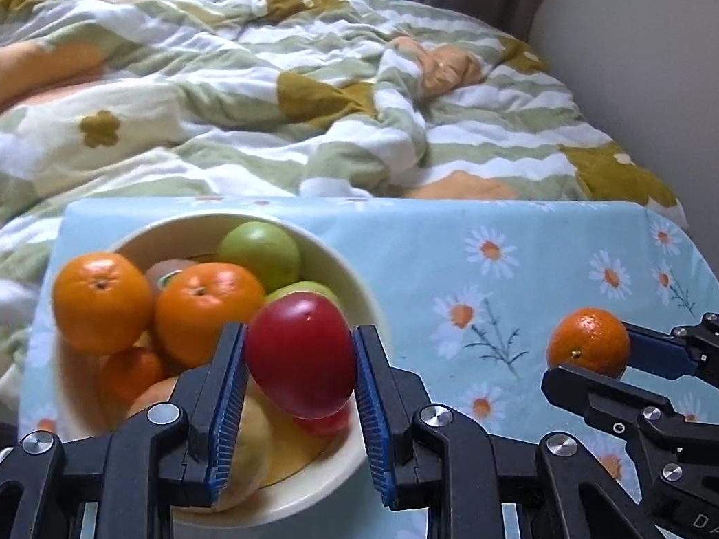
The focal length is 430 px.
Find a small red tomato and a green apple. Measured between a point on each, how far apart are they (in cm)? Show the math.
Small red tomato: pixel (297, 348), depth: about 10.4 cm
Green apple: pixel (256, 245), depth: about 25.4 cm
Gap in the image plane: about 3.3 cm
Depth gap = 25.4 - 10.4 = 15.0 cm
Straight-line distance = sqrt(gap in the image plane^2 + depth gap^2) = sqrt(3.3^2 + 15.0^2) = 15.4 cm
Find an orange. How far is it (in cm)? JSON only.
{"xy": [99, 295], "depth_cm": 19.8}
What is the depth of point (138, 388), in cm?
20.9
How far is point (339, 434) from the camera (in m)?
0.223
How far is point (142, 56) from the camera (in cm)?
74.6
